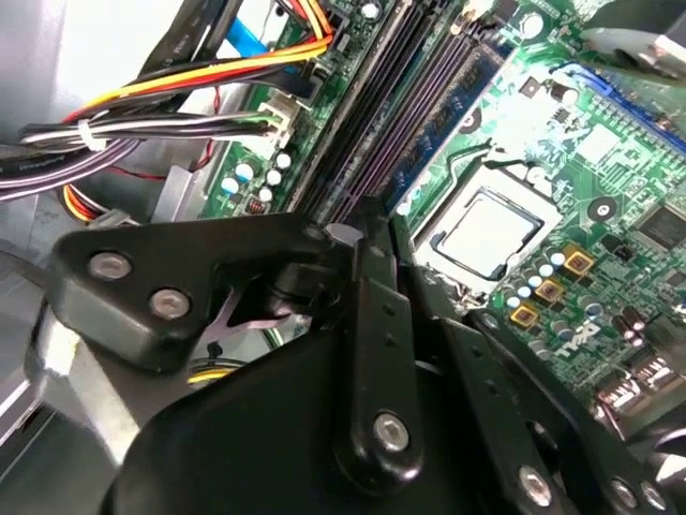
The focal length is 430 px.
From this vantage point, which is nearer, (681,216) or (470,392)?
(470,392)

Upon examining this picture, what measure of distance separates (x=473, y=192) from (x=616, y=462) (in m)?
0.120

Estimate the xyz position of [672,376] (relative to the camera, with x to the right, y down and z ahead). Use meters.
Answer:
(0.171, 0.063, 0.217)

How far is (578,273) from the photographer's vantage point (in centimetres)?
19.6

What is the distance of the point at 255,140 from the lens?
155 mm

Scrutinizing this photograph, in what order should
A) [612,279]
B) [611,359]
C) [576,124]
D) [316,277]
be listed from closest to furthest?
[316,277]
[576,124]
[612,279]
[611,359]

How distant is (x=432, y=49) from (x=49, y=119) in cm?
18.2

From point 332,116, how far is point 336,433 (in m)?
0.133

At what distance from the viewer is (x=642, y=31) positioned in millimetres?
102

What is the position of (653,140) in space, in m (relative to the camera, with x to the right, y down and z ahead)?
(0.127, -0.046, 0.171)

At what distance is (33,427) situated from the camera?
18.8cm

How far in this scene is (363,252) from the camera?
120mm

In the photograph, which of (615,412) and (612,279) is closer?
(612,279)

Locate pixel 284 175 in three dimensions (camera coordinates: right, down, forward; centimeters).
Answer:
(-2.5, -3.4, 18.3)

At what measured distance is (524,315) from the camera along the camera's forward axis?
213 millimetres

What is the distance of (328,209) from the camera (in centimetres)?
19.3

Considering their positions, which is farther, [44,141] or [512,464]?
[44,141]

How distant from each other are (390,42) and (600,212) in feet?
0.391

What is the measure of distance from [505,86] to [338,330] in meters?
0.127

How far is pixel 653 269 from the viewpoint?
0.200 m

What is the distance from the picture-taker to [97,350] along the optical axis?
0.238 feet

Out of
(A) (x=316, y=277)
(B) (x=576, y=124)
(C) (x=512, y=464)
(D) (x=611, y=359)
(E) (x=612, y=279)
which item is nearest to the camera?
(C) (x=512, y=464)

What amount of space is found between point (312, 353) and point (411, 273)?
0.174 ft
